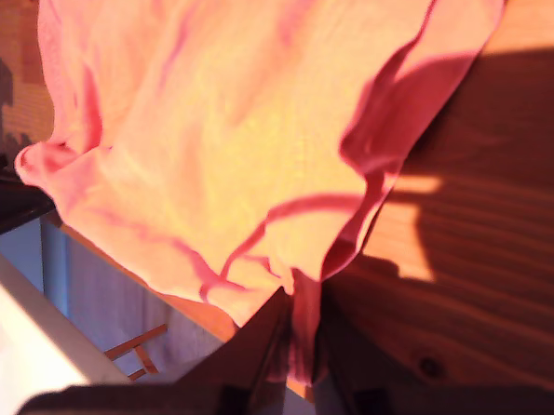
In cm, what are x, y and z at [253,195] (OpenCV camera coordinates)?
(-0.8, -0.4, 14.2)

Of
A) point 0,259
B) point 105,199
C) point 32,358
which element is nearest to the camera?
point 105,199

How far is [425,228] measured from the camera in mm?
110

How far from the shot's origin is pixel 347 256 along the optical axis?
12.0cm

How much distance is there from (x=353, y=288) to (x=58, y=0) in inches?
8.18

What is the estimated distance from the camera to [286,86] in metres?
0.12

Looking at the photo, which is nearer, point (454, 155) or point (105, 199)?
point (454, 155)

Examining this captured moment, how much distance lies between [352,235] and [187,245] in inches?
3.02

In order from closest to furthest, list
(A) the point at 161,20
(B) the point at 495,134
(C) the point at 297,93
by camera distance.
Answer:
(B) the point at 495,134 → (C) the point at 297,93 → (A) the point at 161,20

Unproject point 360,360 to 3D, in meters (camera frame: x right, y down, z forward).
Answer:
(0.017, 0.031, 0.086)

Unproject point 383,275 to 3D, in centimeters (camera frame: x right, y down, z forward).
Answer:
(3.0, 2.0, 12.1)

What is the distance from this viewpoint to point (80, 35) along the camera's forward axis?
0.21 m

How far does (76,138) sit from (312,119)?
5.98 inches

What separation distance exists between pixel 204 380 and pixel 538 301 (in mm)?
75

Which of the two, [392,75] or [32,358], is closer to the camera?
[392,75]

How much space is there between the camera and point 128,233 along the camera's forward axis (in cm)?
19.0

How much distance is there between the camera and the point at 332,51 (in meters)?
0.11

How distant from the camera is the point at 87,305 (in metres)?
2.21

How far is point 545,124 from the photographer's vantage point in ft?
0.29

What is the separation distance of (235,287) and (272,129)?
5.7 cm

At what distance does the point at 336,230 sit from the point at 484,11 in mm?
61

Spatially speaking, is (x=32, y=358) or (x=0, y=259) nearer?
(x=32, y=358)

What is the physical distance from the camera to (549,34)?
86mm
